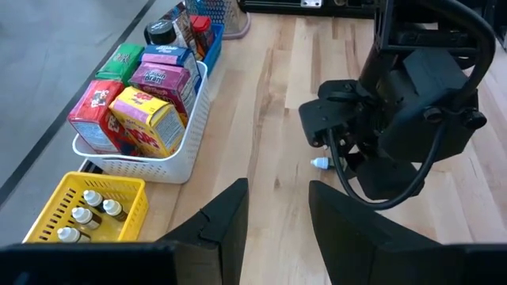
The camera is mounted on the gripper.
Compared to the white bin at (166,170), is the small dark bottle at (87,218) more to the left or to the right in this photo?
Left.

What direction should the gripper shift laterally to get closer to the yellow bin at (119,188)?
Left.

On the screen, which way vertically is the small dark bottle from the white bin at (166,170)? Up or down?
Down.

